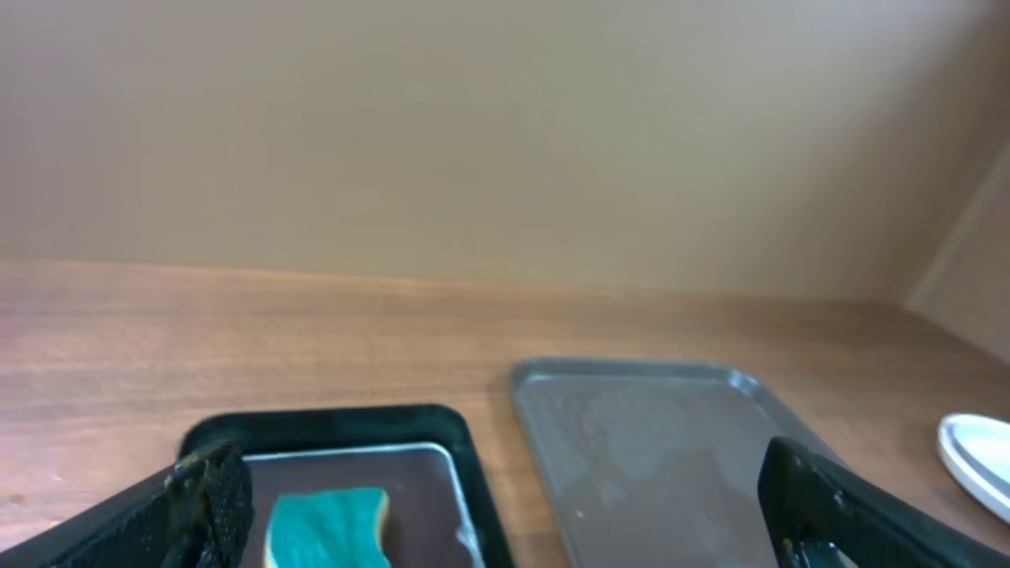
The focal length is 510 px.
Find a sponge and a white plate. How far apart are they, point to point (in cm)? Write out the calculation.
Sponge: at (324, 527), depth ≈ 29.3 cm
White plate: at (972, 444), depth ≈ 52.3 cm
Offset across the image ≈ 58.7 cm
Depth offset = 52.3 - 29.3 = 23.0 cm
Distance = √(offset across the image² + depth offset²) = √(58.7² + 23.0²) = 63.0 cm
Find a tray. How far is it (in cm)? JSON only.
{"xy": [650, 431], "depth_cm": 47.7}
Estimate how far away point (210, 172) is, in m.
0.547
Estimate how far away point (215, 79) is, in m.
0.506
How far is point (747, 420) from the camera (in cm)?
52.4
